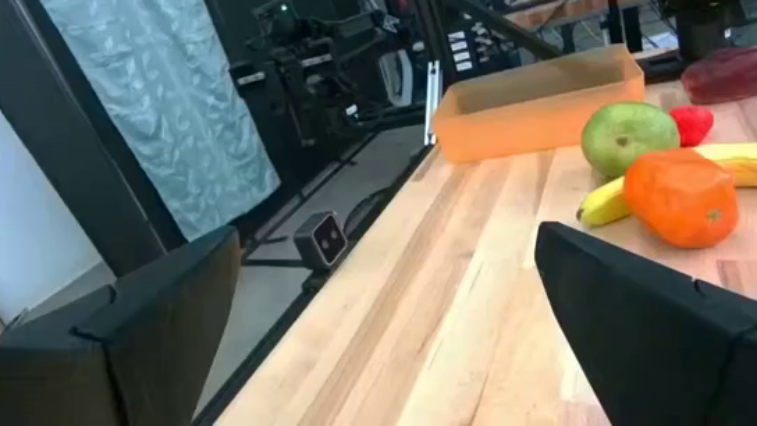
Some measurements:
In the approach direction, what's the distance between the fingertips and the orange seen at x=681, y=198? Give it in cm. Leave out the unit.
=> 18.6
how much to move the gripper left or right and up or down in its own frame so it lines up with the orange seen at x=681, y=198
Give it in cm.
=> 21.1 right / 6.8 down
